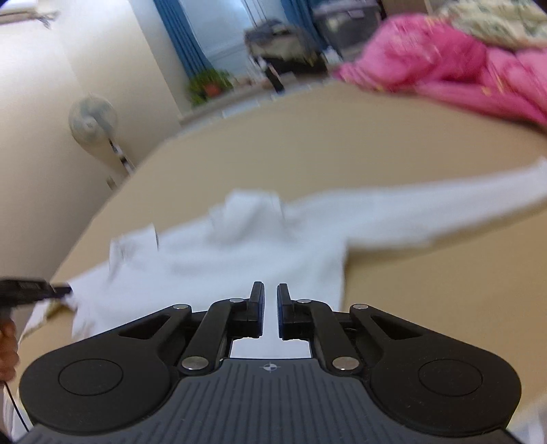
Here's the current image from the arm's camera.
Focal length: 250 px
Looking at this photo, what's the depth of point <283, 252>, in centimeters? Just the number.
34
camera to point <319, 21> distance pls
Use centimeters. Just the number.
162
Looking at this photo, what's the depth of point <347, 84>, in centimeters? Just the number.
115
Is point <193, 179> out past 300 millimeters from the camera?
yes
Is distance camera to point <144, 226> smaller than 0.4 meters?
no
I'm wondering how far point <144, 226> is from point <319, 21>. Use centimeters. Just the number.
217
